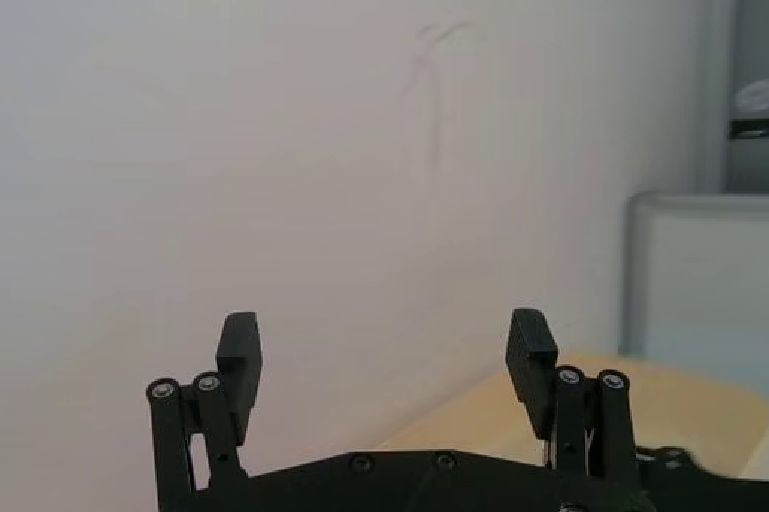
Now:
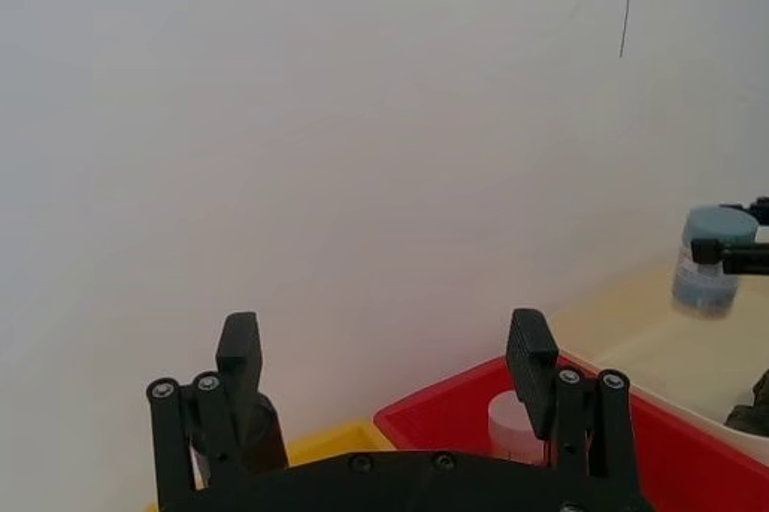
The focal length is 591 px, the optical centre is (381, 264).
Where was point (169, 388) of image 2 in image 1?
on the gripper
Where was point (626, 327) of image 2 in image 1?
hidden
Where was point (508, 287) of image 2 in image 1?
[266, 459]
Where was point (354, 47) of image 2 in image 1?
[33, 185]
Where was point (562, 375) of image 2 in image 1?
on the gripper
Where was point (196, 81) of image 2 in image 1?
out of view
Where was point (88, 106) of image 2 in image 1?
out of view
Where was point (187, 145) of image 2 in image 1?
out of view
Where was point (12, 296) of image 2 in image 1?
out of view
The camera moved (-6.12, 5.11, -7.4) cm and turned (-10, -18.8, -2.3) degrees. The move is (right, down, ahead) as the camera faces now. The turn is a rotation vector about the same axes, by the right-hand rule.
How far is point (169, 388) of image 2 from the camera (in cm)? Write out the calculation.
Same point in image 1: it moves with the camera, so can't triangulate
Estimated depth: about 15.1 cm
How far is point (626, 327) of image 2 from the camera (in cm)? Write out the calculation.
Same point in image 1: hidden, so can't triangulate
Estimated depth: about 62.7 cm
